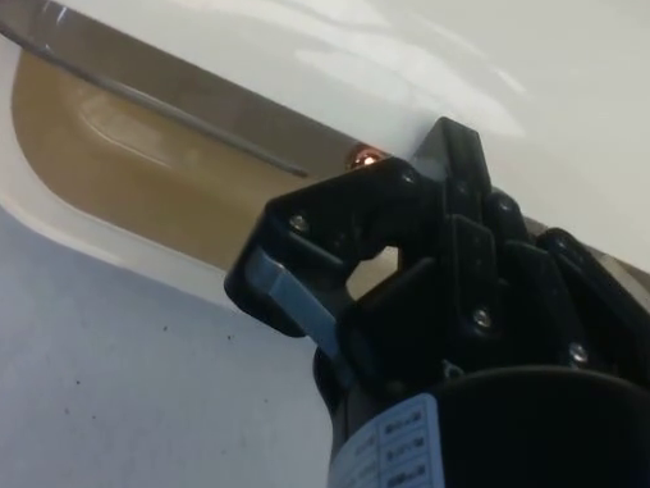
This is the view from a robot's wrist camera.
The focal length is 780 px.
Prompt: Measure how far the spot at pixel (309, 132) and the spot at pixel (175, 23) are from each other.
[A] 9.1 cm
[B] 24.0 cm
[C] 5.6 cm
[D] 14.8 cm
Response: C

Prompt: In this image, is the spot at pixel (309, 132) over 10 cm away from the camera?
[A] No
[B] Yes
Response: B

Prompt: How far from the camera would you say the spot at pixel (486, 21) is?
[A] 27.8 cm
[B] 15.8 cm
Response: A

Prompt: How far off is the spot at pixel (175, 23) from whoever took this picture?
[A] 25.1 cm
[B] 16.5 cm
Response: A

Prompt: Taking the spot at pixel (289, 74) as the reference, how far behind it is the spot at pixel (200, 170) in depth?
[A] 25.6 cm
[B] 54.7 cm
[C] 37.5 cm
Response: A

